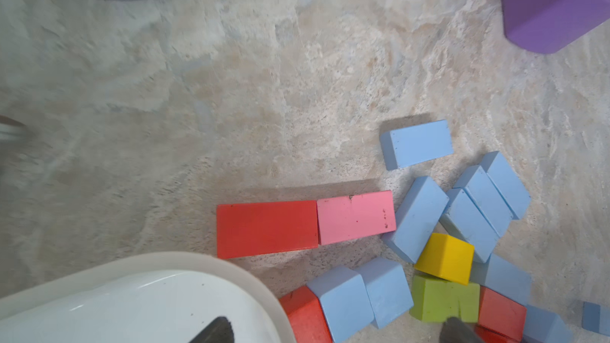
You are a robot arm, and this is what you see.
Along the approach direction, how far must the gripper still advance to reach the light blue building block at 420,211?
10.0 centimeters
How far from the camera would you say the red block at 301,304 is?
14.4 centimeters
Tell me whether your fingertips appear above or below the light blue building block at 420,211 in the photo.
Below
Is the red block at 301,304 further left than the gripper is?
Yes
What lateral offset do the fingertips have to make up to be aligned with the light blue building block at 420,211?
6.3 centimeters to the right
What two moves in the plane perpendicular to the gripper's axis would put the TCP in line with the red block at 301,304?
2.1 centimeters to the left, 3.5 centimeters down
